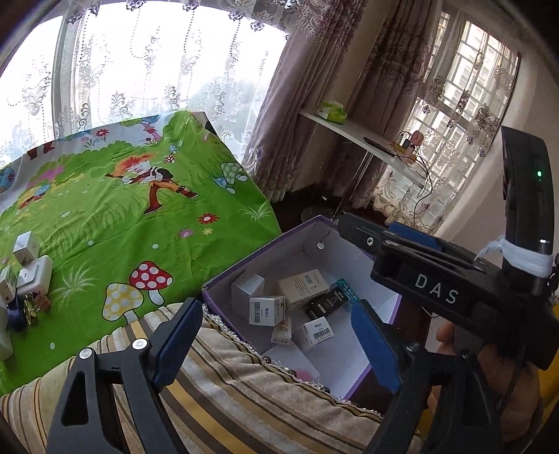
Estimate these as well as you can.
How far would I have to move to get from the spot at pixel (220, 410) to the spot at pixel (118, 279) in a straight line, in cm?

22.8 centimeters

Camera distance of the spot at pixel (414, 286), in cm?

7.6 centimeters

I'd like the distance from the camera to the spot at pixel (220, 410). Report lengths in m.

0.105 meters

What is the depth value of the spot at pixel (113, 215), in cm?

30.3 centimeters

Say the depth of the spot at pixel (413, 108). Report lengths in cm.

102.9 centimeters

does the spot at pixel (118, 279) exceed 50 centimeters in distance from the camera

Nope

